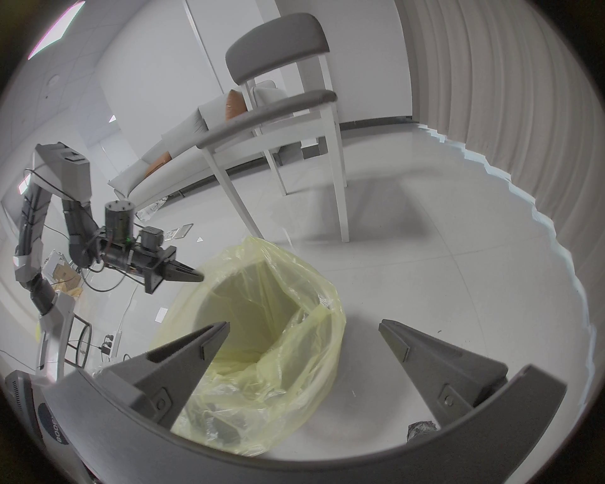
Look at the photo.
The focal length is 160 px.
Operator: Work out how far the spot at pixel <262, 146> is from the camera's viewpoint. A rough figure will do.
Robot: Its depth is about 0.35 m.
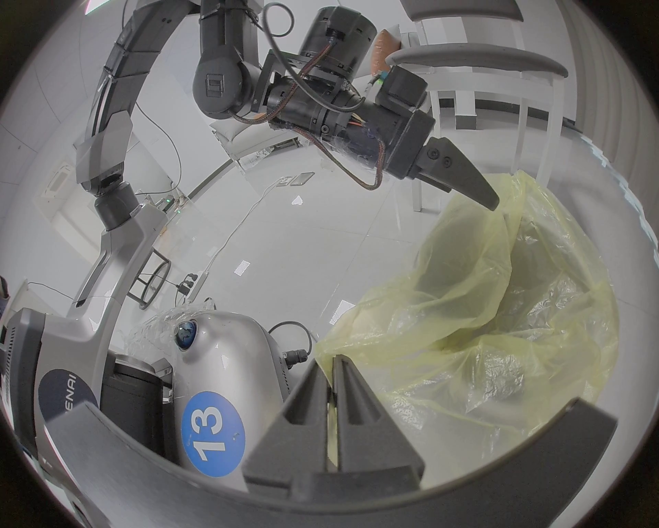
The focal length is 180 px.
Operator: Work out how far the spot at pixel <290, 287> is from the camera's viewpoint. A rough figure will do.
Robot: Its depth is about 0.54 m.
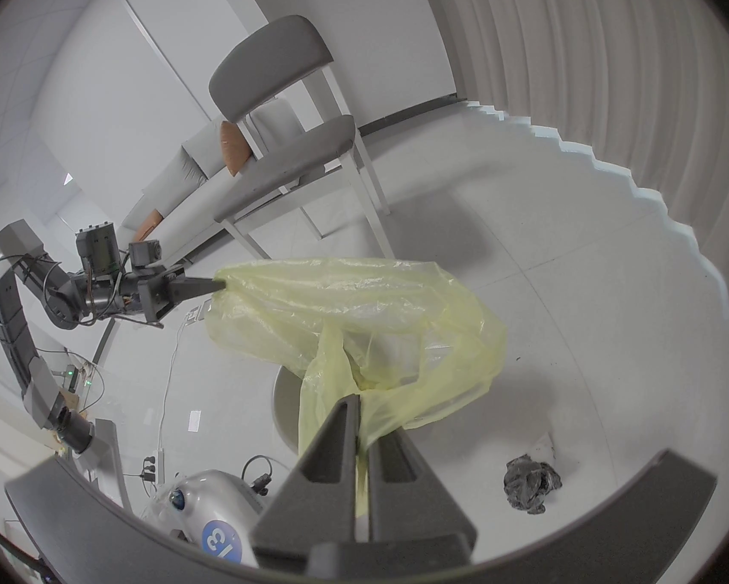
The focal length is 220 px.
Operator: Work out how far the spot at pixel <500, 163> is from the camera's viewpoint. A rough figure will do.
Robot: Its depth is about 0.82 m.
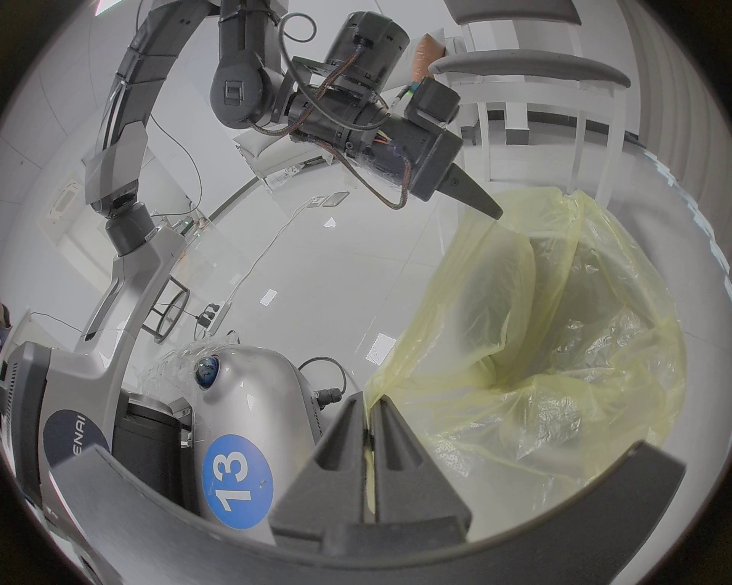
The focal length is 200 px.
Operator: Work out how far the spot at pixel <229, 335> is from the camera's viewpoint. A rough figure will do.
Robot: Its depth is about 0.66 m.
